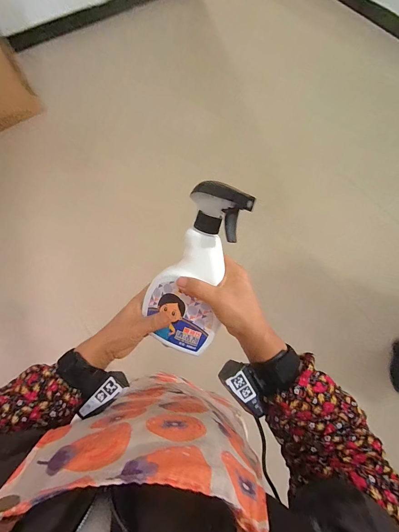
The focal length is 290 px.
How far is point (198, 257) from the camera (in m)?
0.33
